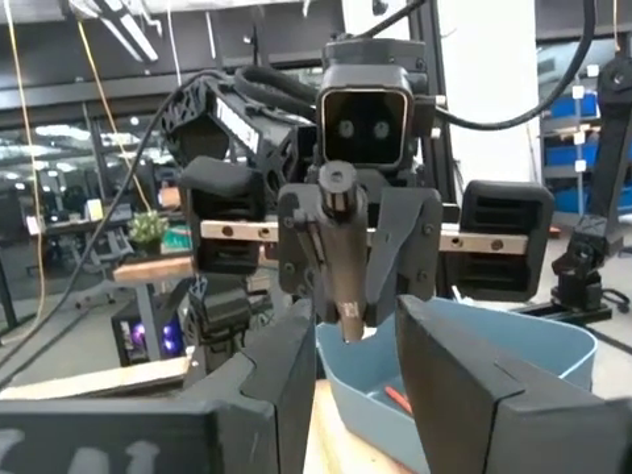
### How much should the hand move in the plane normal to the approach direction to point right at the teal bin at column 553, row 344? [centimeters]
Right: 24.2 centimeters / down: 20.0 centimeters.

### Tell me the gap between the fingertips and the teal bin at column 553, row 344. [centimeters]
42.6 centimeters.

